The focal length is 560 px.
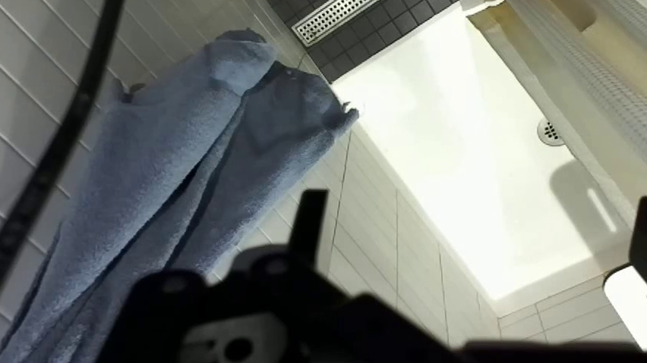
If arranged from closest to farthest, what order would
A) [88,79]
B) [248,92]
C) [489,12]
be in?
[88,79], [248,92], [489,12]

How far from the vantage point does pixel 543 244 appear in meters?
1.743

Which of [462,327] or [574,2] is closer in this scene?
[574,2]

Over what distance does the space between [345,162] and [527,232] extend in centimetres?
72.6

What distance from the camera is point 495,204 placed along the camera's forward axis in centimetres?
170.0

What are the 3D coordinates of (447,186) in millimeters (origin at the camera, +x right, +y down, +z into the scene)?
(385, 17, 1695)

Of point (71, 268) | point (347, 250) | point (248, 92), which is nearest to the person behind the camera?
point (71, 268)

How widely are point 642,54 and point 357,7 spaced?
917 millimetres

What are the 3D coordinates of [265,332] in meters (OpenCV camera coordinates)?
(-0.011, 0.030, 0.115)

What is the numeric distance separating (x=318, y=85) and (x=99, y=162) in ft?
1.419

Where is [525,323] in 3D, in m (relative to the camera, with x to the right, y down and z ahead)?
(0.642, 0.453, 1.734)

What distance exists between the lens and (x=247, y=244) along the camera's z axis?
2.844ft

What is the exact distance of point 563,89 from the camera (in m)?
0.814

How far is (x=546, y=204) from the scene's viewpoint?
167.1 cm

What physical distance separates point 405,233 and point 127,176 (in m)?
1.045

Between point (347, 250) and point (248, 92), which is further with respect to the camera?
point (347, 250)

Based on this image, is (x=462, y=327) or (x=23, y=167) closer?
(x=23, y=167)

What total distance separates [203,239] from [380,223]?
32.55 inches

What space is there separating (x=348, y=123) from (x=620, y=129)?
438 millimetres

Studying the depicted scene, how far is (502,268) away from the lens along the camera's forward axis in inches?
71.53

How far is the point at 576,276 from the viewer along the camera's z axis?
67.97 inches

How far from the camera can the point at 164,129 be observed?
0.621m

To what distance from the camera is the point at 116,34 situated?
0.857 m
